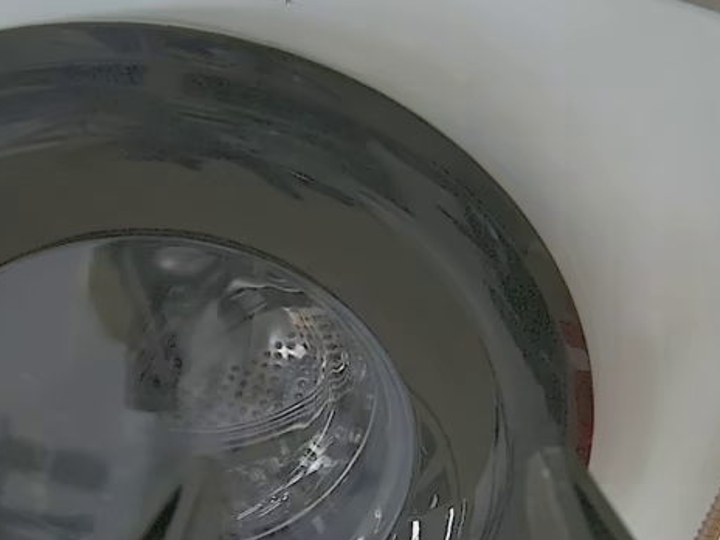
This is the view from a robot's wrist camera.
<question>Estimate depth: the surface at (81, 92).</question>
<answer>Approximately 35.4 cm</answer>
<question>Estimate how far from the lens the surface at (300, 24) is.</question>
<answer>Approximately 38.2 cm</answer>
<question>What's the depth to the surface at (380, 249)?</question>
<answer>Approximately 41.0 cm</answer>
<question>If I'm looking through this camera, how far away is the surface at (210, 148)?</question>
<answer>Approximately 37.6 cm</answer>
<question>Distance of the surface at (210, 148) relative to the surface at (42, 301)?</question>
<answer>Approximately 14.2 cm</answer>
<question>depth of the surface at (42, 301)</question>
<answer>Approximately 43.1 cm</answer>
